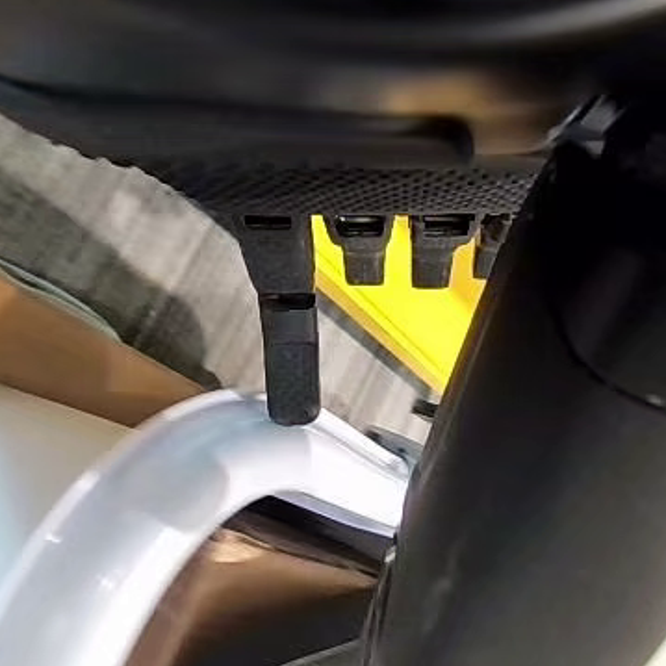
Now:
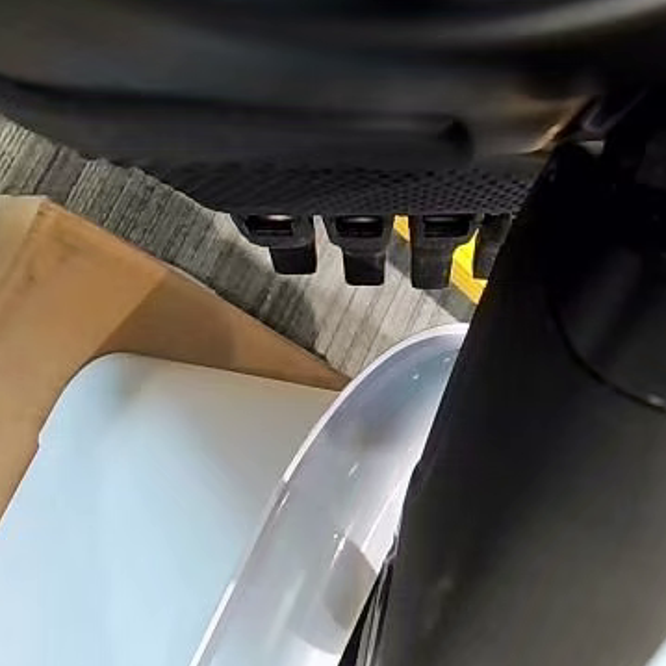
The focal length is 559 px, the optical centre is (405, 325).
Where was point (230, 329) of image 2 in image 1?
[100, 350]
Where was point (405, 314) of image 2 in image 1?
hidden
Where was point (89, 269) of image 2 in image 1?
out of view
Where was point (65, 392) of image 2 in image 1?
out of view
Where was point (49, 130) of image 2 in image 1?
on the gripper
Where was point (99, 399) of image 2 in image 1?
out of view
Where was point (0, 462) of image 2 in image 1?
out of view
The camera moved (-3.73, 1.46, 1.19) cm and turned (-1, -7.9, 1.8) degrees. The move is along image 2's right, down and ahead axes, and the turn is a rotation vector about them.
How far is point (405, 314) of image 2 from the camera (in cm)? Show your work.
Same point in image 1: hidden, so can't triangulate
Estimated depth ≈ 81.0 cm
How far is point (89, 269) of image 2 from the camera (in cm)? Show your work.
Same point in image 1: out of view, so can't triangulate
Estimated depth ≈ 36.0 cm
